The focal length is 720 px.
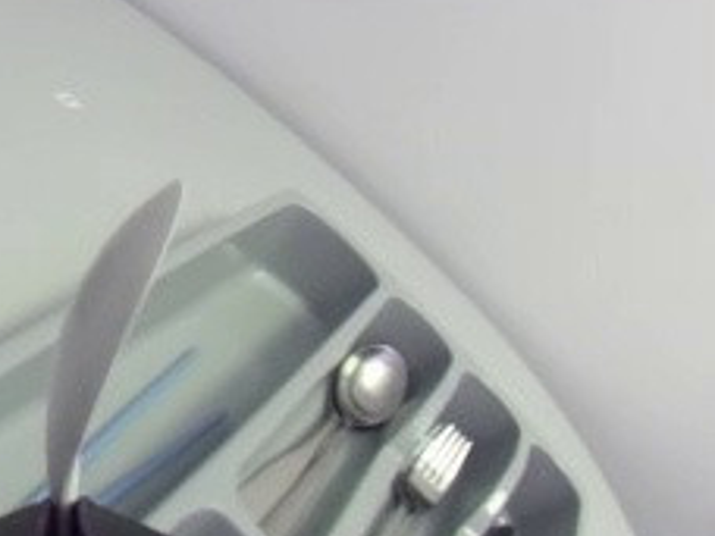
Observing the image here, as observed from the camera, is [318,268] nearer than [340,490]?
No

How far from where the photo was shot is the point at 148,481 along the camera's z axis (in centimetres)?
28.6

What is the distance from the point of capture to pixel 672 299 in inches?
26.02

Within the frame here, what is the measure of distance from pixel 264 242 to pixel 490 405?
6.99 inches

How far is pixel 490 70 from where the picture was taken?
0.666 m

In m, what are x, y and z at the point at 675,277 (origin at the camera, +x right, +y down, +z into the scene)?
(0.321, 0.002, 0.655)

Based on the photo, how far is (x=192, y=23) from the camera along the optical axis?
73.9 centimetres

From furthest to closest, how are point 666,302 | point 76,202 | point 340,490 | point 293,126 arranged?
point 293,126
point 666,302
point 76,202
point 340,490

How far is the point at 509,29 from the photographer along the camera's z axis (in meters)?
0.649

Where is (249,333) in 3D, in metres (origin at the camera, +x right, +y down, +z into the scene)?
(-0.064, 0.039, 0.415)

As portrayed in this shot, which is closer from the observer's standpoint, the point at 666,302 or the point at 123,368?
the point at 123,368

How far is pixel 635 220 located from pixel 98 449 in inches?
21.73

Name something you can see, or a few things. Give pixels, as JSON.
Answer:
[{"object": "utensil", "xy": [108, 352]}]

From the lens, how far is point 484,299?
72.5 centimetres

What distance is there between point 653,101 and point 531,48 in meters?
0.126

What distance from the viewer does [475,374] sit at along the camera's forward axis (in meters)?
0.447

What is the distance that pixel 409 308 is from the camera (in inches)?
17.74

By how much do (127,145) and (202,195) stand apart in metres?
0.065
